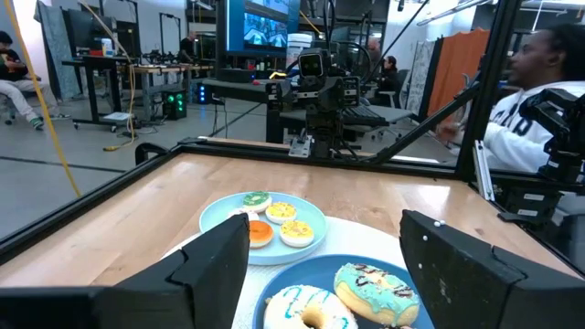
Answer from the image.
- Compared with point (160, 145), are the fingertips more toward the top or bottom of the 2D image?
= Bottom
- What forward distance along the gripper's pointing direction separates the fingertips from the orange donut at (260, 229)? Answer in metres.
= 0.267
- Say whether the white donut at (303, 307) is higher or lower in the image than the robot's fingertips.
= Lower
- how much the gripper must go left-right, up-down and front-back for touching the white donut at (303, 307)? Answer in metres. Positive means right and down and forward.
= [-0.002, 0.151, 0.108]
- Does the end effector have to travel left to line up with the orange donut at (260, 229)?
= Yes
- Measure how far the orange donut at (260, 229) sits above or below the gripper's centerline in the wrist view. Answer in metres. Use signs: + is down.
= 0.170
